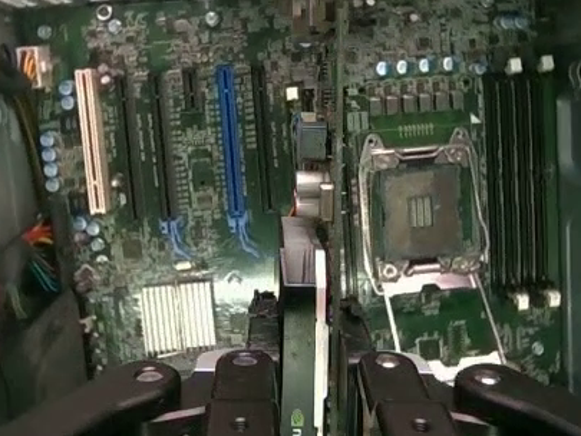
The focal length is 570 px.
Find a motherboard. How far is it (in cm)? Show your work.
Pixel: (195, 124)
Edge pixels: (43, 182), (555, 157)
Size in pixels = √((555 − 43)² + (182 − 157)²) = 513 px
Real size ≈ 32.0 cm
Depth = focal length × real size ÷ size in pixels = 570 × 32.0 ÷ 513 = 35.6 cm
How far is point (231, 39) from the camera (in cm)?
34.4
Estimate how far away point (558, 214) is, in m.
0.364
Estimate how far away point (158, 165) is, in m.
0.346
